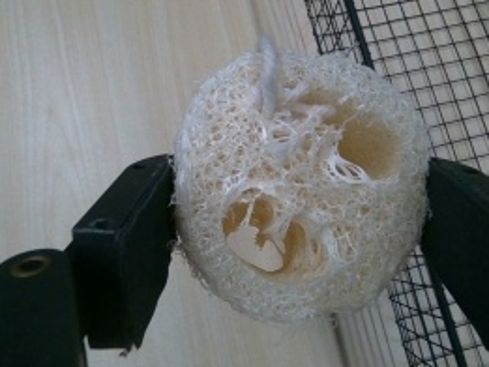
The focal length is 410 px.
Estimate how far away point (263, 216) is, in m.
0.087
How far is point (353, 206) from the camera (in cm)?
8.5
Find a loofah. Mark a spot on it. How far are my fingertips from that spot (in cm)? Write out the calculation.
Where the fingertips would meet: pixel (290, 175), depth ≈ 11.2 cm
Loofah: pixel (300, 158), depth ≈ 8.6 cm
Forward = object depth − fingertip depth = 8.6 − 11.2 = -2.6 cm
Right of the fingertips ≈ 0.0 cm
Down from the fingertips ≈ -0.5 cm
Distance = √(forward² + right² + down²) = √((-2.6)² + 0.0² + (-0.5)²) = 2.6 cm
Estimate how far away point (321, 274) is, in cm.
8.4
